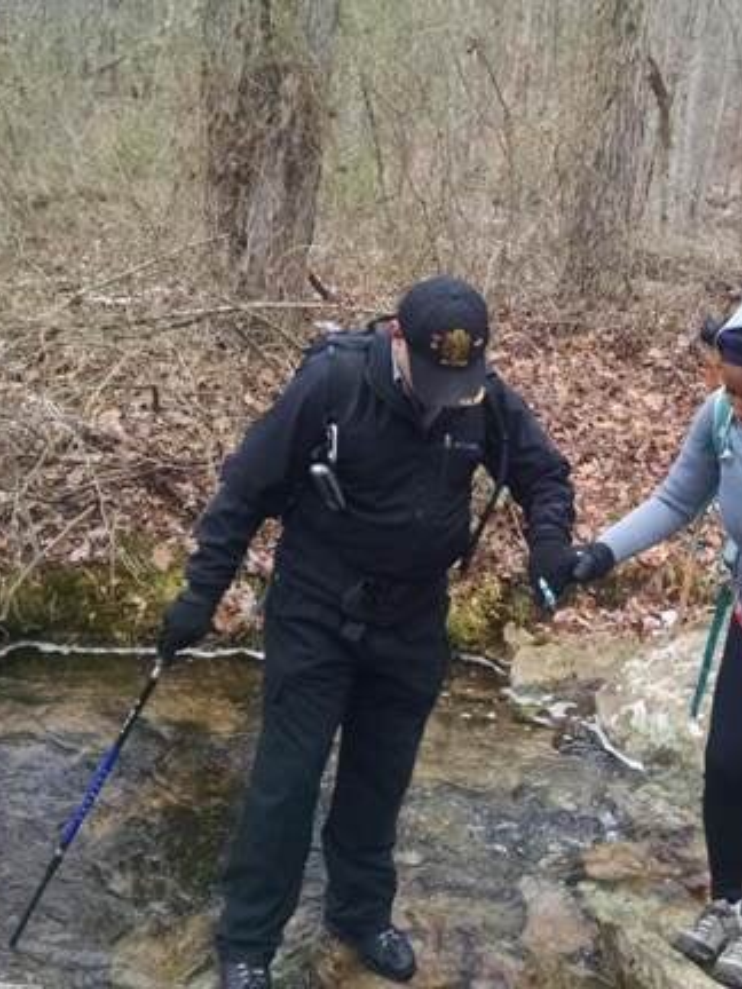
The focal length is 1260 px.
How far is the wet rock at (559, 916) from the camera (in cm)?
455.9
